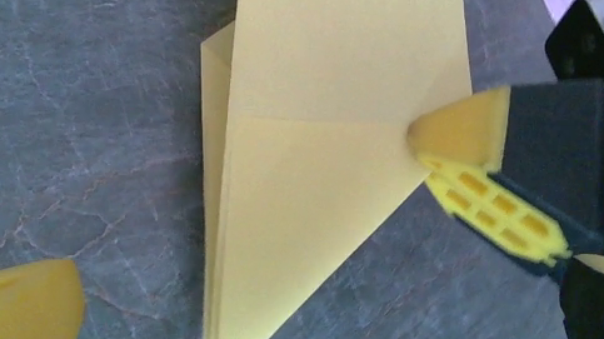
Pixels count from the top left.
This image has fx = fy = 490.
[INFO] depth at the plane located at (318, 113): 18.1 cm
